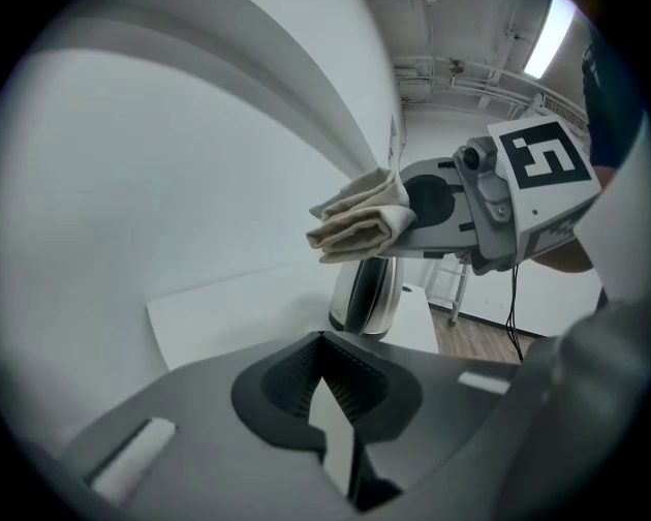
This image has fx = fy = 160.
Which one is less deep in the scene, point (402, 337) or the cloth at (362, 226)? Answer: The closer one is the cloth at (362, 226).
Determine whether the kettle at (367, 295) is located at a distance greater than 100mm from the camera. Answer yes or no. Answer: yes
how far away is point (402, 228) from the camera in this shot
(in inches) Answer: Roughly 4.4in.
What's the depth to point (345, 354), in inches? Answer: Depth: 3.2in.
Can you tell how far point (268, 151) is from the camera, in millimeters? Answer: Close to 417mm.
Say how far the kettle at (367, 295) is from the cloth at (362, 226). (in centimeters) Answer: About 12.9cm, straight-line.
